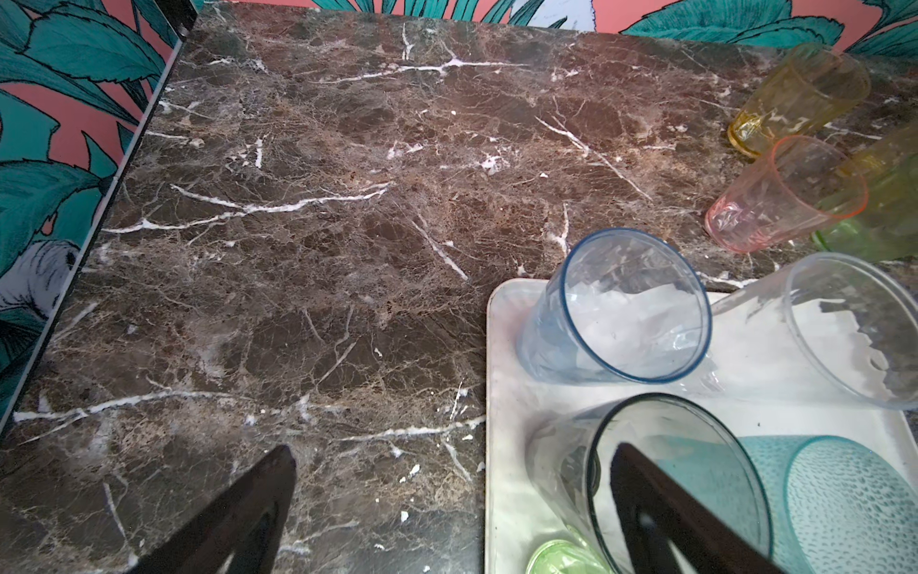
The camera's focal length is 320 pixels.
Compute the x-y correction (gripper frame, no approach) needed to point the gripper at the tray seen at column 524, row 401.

The sideways and vertical offset from the gripper's axis to the tray seen at column 524, row 401 is 6.9 centimetres right and 13.3 centimetres down.

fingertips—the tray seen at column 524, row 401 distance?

From the end effector fingertips to the tray seen at column 524, row 401 it is 21.0 centimetres.

